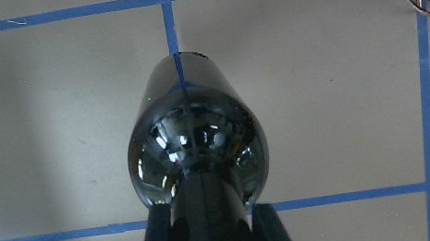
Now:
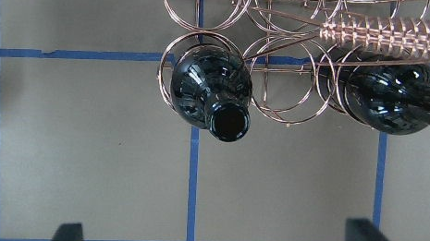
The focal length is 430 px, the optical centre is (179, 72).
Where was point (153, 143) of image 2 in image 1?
[372, 73]
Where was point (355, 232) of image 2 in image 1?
on the gripper
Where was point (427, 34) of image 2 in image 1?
out of view
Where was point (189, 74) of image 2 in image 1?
out of view
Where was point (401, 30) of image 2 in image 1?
out of view
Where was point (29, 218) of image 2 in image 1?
hidden
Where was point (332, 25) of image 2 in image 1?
out of view
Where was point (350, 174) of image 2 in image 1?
out of view
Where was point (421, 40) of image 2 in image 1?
out of view
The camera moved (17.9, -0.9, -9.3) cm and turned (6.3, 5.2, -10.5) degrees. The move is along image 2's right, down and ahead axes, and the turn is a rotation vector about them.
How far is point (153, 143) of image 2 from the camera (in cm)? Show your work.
Match in image 1: (372, 73)
Lens distortion: small
With the camera's turn undone = (372, 73) rotated by (-6.3, -5.2, 10.5) degrees = (321, 150)
Parallax in x = 321 - 153 = 168 px
Pixels from centre = 321 - 179 = 142 px
Depth = (focal length × move right - pixels from centre × move ahead) / parallax = (430 × 17.9 - 142 × (-9.3)) / 168 = (7697 - (-1320.6)) / 168 = 9017.6 / 168 = 53.7 cm
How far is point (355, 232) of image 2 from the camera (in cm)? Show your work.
Match in image 1: it moves with the camera, so can't triangulate
Depth ≈ 13.6 cm
